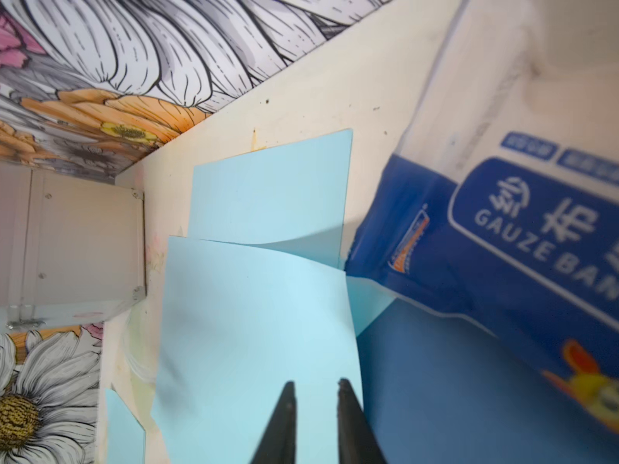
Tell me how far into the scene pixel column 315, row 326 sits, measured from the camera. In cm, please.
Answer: I'd estimate 15.5 cm.
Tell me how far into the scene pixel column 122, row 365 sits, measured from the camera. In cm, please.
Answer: I'd estimate 44.4 cm.
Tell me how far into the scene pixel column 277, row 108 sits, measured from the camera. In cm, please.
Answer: I'd estimate 19.9 cm.
